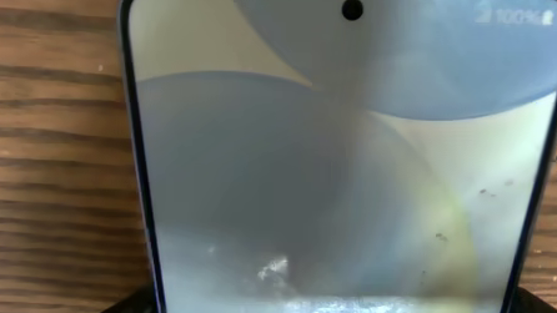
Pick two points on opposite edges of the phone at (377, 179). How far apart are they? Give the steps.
True span ~ 7.5 cm
Opposite edges: (139, 179), (545, 179)
Apparent span = 545 - 139 = 406 px
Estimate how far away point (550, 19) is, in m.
0.06
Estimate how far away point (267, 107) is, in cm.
6.8
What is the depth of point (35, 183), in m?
0.08
